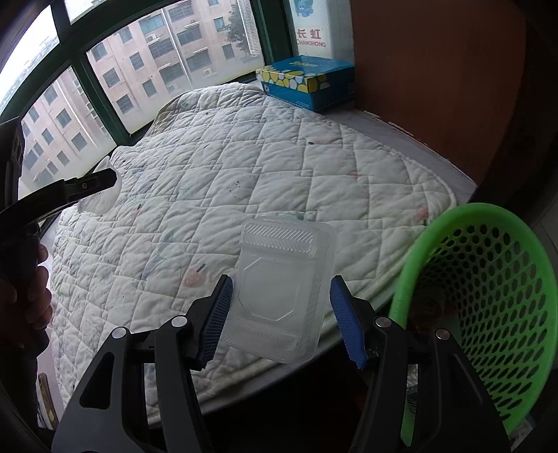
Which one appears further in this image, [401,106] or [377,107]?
[377,107]

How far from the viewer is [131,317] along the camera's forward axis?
0.715 feet

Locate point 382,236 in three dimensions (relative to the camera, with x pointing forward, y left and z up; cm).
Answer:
(21.9, -11.1, -1.2)

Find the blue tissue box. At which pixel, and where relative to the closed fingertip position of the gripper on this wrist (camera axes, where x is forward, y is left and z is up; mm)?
[307, 82], offset (207, -48, 305)

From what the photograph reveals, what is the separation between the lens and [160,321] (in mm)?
210

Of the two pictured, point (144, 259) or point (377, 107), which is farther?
point (377, 107)

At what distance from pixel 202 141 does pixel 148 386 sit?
450 millimetres

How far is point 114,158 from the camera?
1.550 ft

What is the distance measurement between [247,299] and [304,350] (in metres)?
0.049

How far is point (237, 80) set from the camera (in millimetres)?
634

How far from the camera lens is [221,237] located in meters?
0.263

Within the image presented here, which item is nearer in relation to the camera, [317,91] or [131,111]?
[317,91]

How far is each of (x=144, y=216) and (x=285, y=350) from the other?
1.084ft

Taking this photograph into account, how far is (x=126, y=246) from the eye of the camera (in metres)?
0.291

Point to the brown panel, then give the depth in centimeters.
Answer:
(436, 87), 20.5 centimeters

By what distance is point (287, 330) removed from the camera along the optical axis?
0.388 ft

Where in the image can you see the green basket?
(488,296)

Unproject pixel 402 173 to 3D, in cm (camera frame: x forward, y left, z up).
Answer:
(26.3, -17.1, 7.4)

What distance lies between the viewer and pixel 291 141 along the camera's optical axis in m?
0.347

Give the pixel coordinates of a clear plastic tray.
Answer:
[284, 289]

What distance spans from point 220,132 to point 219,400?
465 millimetres
